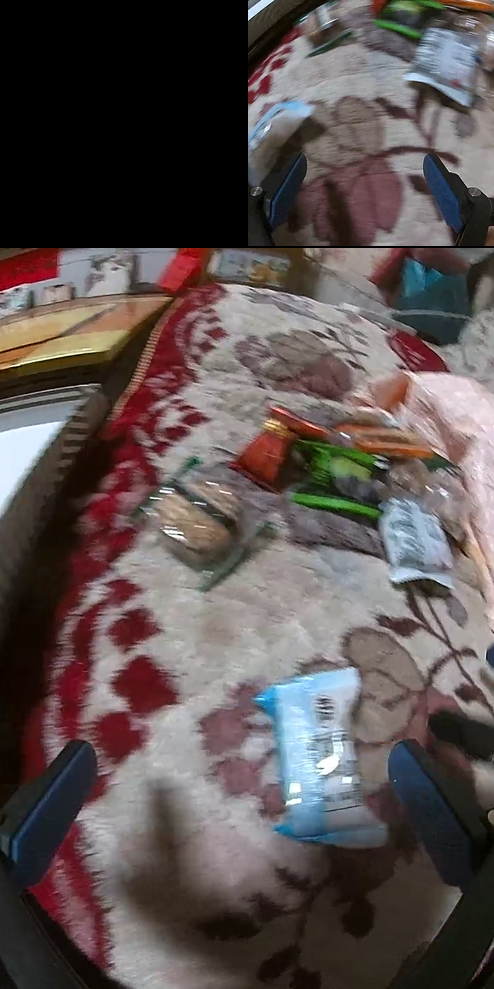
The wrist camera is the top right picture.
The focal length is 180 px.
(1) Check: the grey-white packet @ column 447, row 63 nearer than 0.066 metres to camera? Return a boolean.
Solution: false
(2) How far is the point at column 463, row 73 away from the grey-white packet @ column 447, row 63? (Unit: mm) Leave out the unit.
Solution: 18
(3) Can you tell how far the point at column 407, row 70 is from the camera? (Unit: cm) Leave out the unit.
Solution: 17.4
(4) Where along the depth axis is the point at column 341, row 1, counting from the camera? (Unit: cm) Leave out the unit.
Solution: 25.4
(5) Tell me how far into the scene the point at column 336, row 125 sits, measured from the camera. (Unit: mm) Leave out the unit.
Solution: 158
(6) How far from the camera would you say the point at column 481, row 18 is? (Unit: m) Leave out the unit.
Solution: 0.152
